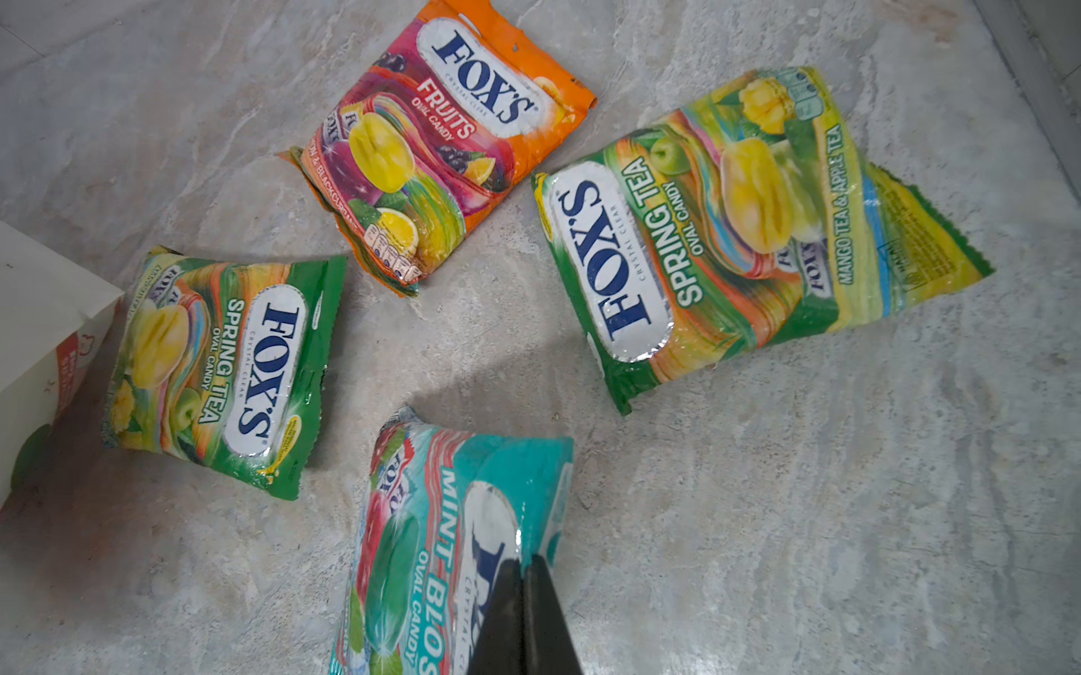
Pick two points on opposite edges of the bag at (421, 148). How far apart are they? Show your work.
Real size ≈ 16.1 cm
Edge pixels: (341, 231), (527, 39)
Size in the image = √((527 − 341)² + (231 − 39)²) = 267 px
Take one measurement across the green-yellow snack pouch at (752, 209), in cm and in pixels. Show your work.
Real size ≈ 12.0 cm
Edge pixels: (709, 94), (800, 336)
Size in the image = √((800 − 709)² + (336 − 94)²) = 259 px
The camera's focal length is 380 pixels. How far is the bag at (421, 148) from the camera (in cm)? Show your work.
Depth = focal length × real size ÷ size in the image = 380 × 16.1 ÷ 267 = 22.9 cm
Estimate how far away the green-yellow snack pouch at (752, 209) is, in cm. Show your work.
Depth = focal length × real size ÷ size in the image = 380 × 12.0 ÷ 259 = 17.6 cm
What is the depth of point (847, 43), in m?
0.213
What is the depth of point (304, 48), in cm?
30.3
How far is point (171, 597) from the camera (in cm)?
24.0
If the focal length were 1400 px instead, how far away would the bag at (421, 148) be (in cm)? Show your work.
Depth = focal length × real size ÷ size in the image = 1400 × 16.1 ÷ 267 = 84.4 cm
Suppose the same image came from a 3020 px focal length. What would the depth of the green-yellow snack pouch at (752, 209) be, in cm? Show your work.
Depth = focal length × real size ÷ size in the image = 3020 × 12.0 ÷ 259 = 139.9 cm
